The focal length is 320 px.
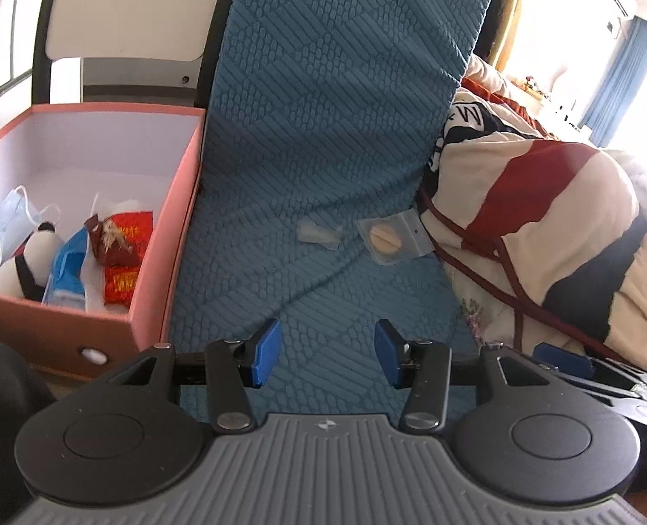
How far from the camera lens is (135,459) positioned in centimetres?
4.4

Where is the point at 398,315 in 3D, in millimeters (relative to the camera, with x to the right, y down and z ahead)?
(93, 66, 388)

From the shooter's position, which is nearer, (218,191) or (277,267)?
(277,267)

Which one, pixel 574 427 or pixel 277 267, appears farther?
pixel 277 267

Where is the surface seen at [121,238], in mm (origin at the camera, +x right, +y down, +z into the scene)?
(-193, -22, 262)

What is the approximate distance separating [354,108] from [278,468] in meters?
0.458

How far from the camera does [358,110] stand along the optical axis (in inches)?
16.78

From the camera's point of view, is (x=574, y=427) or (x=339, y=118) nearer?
(x=574, y=427)

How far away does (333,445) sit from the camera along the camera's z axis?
55mm

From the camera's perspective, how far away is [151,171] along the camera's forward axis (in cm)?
42.2

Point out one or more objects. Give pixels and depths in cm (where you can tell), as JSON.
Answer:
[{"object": "pink box", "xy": [168, 223]}, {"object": "blue textured cover", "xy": [329, 164], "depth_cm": 47.2}, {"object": "panda toy", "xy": [27, 262]}, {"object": "face mask", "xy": [15, 206]}, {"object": "blue packet", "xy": [68, 270], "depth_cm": 22.0}]

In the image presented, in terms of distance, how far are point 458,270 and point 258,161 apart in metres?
0.339

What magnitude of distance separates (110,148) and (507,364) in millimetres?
518

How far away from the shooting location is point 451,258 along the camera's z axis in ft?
1.515

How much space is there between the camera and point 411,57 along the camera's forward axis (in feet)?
1.228

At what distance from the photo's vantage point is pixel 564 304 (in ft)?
0.850

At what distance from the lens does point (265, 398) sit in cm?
26.8

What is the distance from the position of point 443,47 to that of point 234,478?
1.699ft
